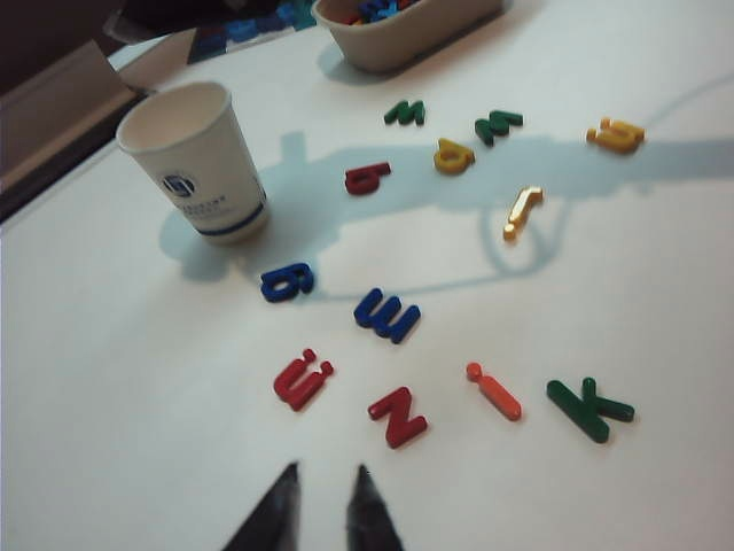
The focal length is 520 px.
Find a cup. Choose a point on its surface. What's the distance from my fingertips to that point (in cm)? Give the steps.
Where the fingertips would meet: pixel (326, 485), depth ≈ 9.5 cm
Cup: pixel (196, 161), depth ≈ 30.0 cm
Ahead = object depth - fingertip depth = 30.0 - 9.5 = 20.5 cm
Right of the fingertips ≈ -9.4 cm
Down from the fingertips ≈ -10.4 cm
Straight-line distance = √(ahead² + right² + down²) = √(20.5² + (-9.4)² + (-10.4)²) = 24.8 cm
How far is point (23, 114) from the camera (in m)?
0.52
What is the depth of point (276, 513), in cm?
8.2
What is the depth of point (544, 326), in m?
0.26
